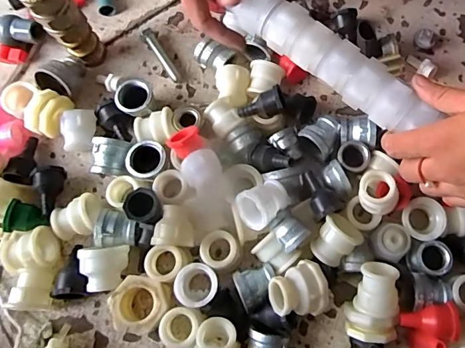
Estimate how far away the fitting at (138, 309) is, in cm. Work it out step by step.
Opposite edges: (107, 301), (170, 301)
True size ≈ 6.2 cm
Apparent size = 170 - 107 = 63 px
Focal length ≈ 420 px
Distance from the camera = focal length · true size / apparent size = 420 · 6.2 / 63 = 41.3 cm
